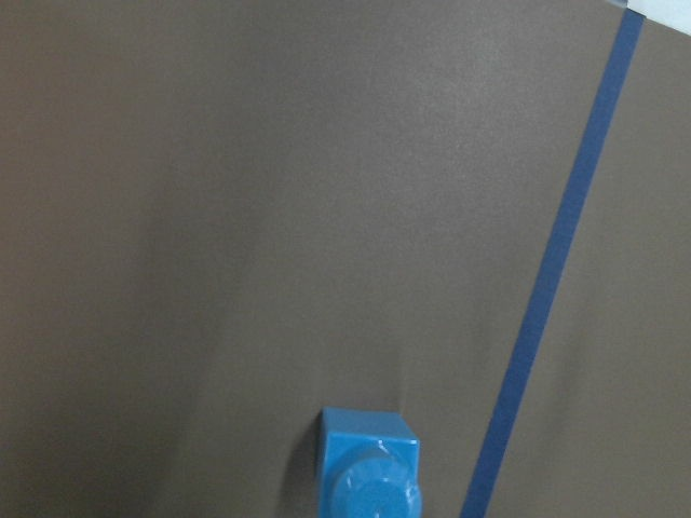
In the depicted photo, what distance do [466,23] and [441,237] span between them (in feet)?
0.312

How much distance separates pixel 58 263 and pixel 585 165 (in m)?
0.221

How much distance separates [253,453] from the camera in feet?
0.637

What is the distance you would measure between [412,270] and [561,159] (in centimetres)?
8.2

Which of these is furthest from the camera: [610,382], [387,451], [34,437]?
[610,382]

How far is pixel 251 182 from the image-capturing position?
0.203 m

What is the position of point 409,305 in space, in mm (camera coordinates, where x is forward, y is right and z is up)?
(204, 26, -20)

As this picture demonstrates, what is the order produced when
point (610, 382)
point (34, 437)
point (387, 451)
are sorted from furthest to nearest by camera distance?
point (610, 382)
point (34, 437)
point (387, 451)

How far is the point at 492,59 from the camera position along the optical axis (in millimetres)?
217

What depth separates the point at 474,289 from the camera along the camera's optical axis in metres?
0.207

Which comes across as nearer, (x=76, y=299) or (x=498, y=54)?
(x=76, y=299)

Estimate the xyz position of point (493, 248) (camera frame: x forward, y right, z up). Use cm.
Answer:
(21.0, 6.2, 0.4)

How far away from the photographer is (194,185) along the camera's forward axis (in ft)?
0.657

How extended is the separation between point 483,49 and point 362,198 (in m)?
0.085

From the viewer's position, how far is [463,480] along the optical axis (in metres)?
0.201

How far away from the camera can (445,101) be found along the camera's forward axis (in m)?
0.213

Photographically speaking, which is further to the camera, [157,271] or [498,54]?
[498,54]

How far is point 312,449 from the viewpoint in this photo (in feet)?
0.644

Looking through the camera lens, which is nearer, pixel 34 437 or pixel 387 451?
pixel 387 451

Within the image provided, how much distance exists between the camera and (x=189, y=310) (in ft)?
0.644

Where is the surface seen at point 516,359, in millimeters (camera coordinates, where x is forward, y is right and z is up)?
(207, 70, -42)

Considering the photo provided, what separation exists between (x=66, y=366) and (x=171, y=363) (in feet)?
0.128

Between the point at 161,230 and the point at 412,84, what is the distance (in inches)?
4.74
